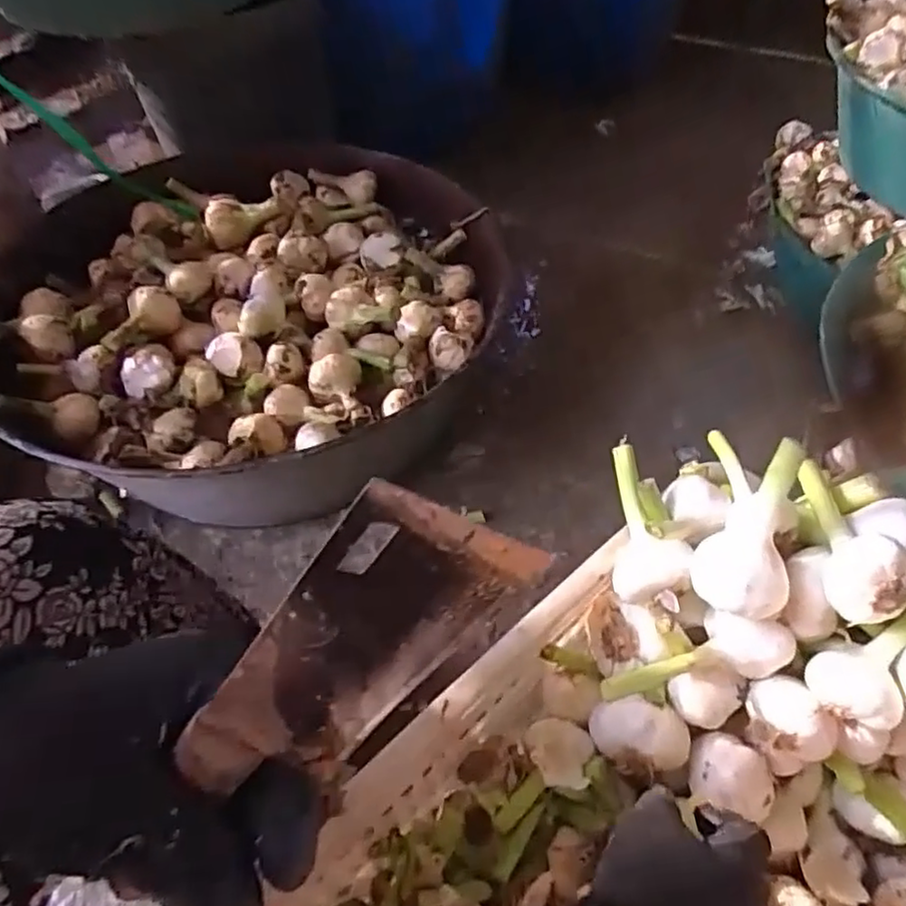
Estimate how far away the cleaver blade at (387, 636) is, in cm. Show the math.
Endpoints: (439, 503), (223, 793)
Physical size ≈ 10.1 cm
Size in pixels = sqrt((439 - 223)^2 + (793 - 503)^2) = 362 px
Focal length ≈ 650 px
Distance from the camera = focal length * physical size / size in pixels = 650 * 10.1 / 362 = 18.1 cm
